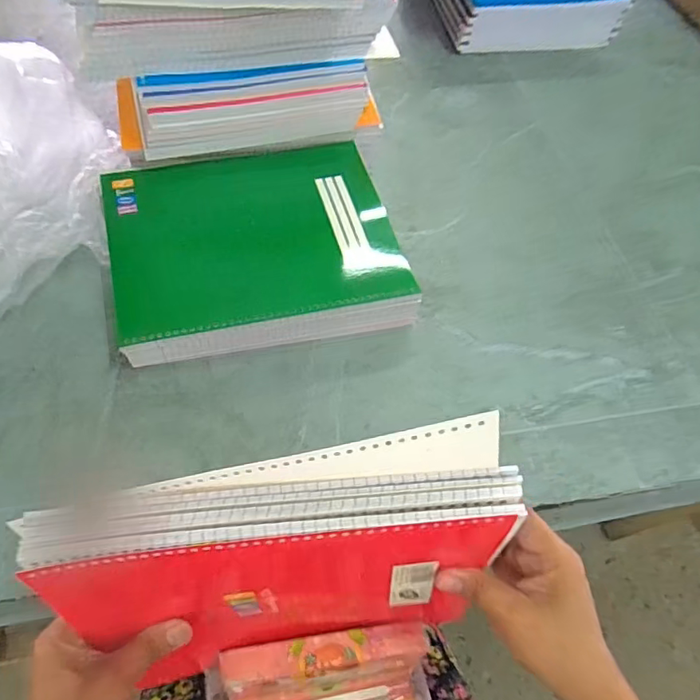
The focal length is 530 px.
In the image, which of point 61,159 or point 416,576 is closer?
point 416,576

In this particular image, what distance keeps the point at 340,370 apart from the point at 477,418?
21.2cm

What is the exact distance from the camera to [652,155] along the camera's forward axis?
651 millimetres

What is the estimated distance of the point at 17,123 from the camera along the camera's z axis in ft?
1.56

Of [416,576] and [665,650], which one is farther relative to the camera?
[665,650]

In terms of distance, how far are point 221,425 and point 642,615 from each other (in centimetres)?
118.9

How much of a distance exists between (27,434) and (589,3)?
0.83m

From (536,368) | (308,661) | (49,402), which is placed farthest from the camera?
(536,368)

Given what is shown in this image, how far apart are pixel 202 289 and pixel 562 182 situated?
41.6cm

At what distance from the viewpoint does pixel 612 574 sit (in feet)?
3.92

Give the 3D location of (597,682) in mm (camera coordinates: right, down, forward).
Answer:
(133, 182, 290)

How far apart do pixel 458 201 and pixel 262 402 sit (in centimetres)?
30.3

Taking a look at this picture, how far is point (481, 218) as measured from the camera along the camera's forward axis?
0.57 meters

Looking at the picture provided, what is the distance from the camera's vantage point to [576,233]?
586mm

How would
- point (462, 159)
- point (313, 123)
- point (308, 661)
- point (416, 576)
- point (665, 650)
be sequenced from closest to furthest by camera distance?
point (416, 576)
point (308, 661)
point (313, 123)
point (462, 159)
point (665, 650)

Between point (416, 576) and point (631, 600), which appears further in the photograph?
point (631, 600)

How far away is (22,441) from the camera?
0.39 metres

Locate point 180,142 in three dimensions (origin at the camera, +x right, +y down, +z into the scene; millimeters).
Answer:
(-162, -191, 503)

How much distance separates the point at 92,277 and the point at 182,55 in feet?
0.67

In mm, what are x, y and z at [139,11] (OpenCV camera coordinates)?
(-170, -264, 431)

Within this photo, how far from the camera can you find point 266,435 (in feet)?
1.37

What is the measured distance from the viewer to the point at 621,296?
1.764ft

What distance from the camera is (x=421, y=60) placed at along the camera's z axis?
71.5 centimetres
